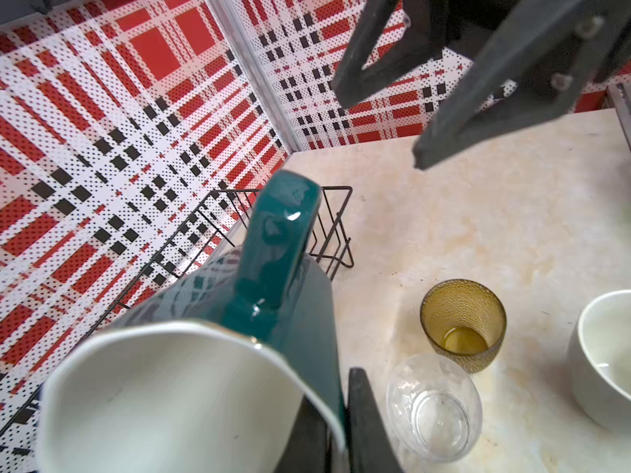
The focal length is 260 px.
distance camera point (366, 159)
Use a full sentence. The distance from the camera to point (366, 159) comes out to 61.8 cm.
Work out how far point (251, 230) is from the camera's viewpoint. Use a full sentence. From where the picture was taken, point (251, 230) is about 7.2 cm away.
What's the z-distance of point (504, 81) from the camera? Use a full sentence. In camera coordinates, point (504, 81) has a depth of 8.2 cm.
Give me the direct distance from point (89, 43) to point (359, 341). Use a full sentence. The direct distance between point (89, 43) and point (359, 341) works out to 62.5 cm.
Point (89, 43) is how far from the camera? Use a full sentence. In this image, the depth of point (89, 43) is roughly 47.4 cm.
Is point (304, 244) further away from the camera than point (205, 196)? nope
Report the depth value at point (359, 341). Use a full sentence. In this image, the depth of point (359, 341) is roughly 35.1 cm.
